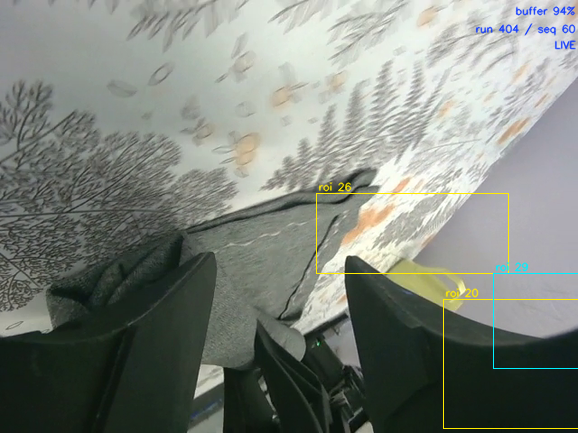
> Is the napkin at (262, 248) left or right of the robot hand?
left
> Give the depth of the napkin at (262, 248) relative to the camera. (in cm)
22.4 cm
